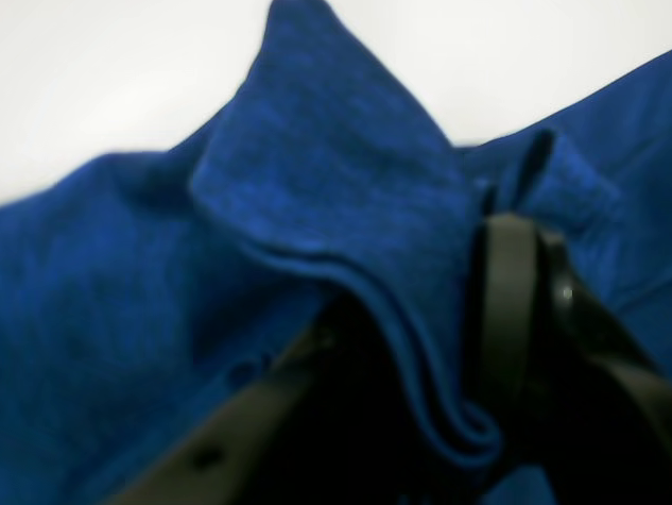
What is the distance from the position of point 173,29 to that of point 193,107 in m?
0.030

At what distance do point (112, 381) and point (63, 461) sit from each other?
24mm

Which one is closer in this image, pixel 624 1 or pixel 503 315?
pixel 503 315

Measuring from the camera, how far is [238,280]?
0.626 ft

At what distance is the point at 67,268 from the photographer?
0.620 ft

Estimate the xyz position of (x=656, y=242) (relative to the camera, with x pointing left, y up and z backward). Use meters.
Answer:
(-0.166, 0.006, -0.274)

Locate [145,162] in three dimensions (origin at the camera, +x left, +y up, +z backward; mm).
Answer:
(61, 30, -216)

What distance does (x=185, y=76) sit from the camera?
229mm

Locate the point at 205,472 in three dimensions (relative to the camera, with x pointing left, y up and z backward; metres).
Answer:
(0.013, -0.023, -0.065)

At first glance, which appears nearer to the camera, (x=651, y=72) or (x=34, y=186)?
(x=34, y=186)

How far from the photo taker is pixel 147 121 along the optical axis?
0.725 ft

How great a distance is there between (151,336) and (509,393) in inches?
4.93

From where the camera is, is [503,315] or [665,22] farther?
[665,22]

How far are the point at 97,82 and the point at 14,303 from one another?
0.080m

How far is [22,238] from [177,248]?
0.042 metres

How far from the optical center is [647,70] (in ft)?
1.019

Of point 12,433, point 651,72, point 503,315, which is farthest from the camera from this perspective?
point 651,72

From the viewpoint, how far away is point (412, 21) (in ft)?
0.877

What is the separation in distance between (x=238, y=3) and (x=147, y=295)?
0.121m

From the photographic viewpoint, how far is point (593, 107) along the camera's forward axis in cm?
29.4

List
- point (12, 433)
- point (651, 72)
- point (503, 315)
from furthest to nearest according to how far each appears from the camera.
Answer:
point (651, 72) > point (12, 433) > point (503, 315)

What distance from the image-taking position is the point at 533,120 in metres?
0.282

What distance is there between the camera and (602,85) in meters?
0.306
